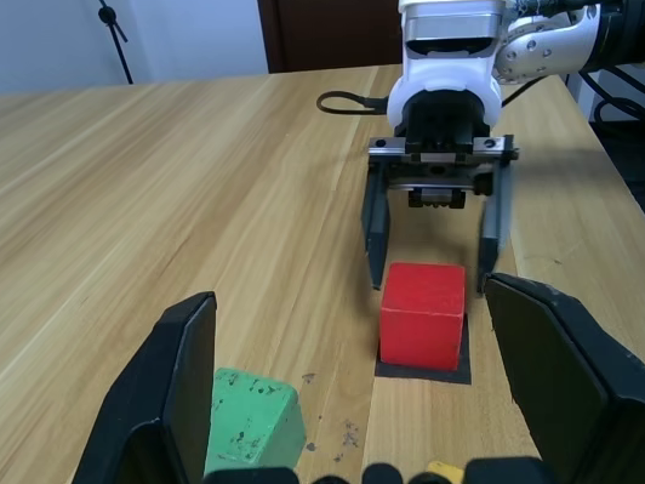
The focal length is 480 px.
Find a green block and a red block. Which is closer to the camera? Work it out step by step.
Green block: pixel (258, 432), depth ≈ 19.4 cm
Red block: pixel (422, 305), depth ≈ 24.3 cm
Depths: 19.4 < 24.3
Closer: green block
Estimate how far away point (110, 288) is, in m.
0.35
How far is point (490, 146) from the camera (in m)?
0.27
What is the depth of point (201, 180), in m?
0.48
